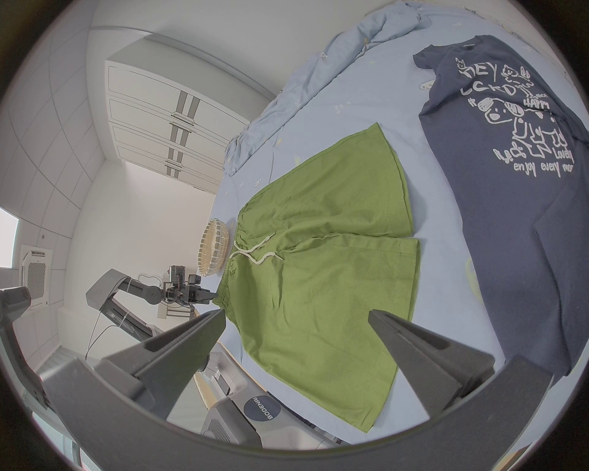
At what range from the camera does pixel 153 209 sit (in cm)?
262.8

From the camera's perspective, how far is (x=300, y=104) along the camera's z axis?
20.77 inches

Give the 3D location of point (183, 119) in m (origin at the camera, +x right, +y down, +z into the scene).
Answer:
(-1.014, -1.060, 1.062)

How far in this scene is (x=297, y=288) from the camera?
29.1 centimetres

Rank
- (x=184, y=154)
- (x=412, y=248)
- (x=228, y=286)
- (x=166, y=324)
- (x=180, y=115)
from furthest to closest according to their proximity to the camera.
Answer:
1. (x=166, y=324)
2. (x=184, y=154)
3. (x=180, y=115)
4. (x=228, y=286)
5. (x=412, y=248)

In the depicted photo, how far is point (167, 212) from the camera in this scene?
2.832 m

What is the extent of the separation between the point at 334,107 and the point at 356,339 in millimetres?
541

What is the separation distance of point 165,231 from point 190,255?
74.4 centimetres

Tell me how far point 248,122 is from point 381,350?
157.0 centimetres

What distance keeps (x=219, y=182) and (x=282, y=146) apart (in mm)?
1909

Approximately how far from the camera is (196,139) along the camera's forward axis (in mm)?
1314

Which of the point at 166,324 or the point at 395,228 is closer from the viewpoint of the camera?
the point at 395,228

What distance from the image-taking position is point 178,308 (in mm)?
2643

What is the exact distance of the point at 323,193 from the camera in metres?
0.303

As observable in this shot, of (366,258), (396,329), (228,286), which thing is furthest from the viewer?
(228,286)

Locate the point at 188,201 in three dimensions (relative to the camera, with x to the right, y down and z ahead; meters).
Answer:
(-2.357, -0.752, 3.110)

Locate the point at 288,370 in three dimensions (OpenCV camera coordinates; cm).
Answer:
(-1.0, 24.3, 23.3)

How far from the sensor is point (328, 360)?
199mm

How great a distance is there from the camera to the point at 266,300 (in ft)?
1.143

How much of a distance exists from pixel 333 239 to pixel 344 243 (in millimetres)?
21

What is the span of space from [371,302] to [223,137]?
1718 millimetres

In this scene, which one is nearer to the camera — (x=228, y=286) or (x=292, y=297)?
(x=292, y=297)
